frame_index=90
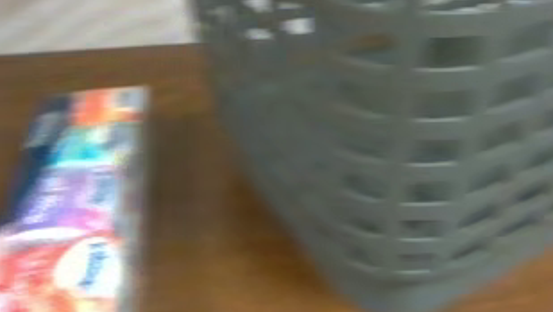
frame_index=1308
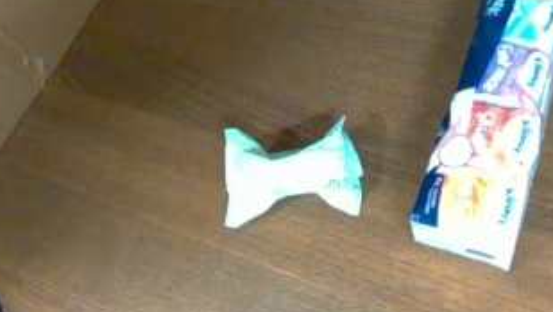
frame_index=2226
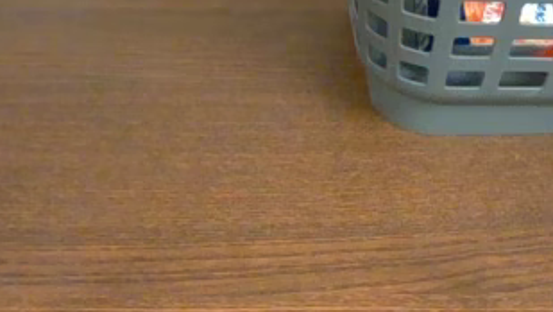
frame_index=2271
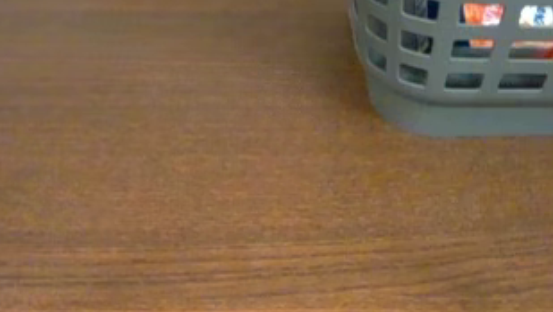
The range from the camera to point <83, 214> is 32.4 centimetres.
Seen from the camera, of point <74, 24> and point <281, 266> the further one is point <74, 24>.
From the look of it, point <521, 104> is 33.7 centimetres from the camera.
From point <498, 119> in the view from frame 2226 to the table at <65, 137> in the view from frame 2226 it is 26.6 centimetres.
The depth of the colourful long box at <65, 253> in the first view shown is 28.2 centimetres.
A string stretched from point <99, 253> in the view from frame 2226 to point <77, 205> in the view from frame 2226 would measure 3.7 centimetres.
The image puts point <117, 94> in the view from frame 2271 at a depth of 40.2 centimetres.
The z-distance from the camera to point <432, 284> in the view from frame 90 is 30.0 centimetres.
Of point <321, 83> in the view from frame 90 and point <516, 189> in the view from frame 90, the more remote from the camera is point <516, 189> in the view from frame 90.
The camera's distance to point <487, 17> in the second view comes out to 46.2 centimetres.
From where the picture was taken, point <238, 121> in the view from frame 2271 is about 37.9 centimetres away.
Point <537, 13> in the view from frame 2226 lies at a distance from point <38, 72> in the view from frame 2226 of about 33.0 centimetres.
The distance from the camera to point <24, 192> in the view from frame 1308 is 61.3 centimetres.
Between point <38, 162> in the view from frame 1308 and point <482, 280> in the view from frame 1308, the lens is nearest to point <482, 280> in the view from frame 1308.
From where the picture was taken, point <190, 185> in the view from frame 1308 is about 55.3 centimetres away.
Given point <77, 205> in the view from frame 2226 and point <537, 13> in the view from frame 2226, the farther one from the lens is point <77, 205> in the view from frame 2226.
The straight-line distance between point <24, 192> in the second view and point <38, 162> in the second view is 3.4 centimetres.
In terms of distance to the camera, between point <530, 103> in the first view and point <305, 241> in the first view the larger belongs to point <305, 241> in the first view.
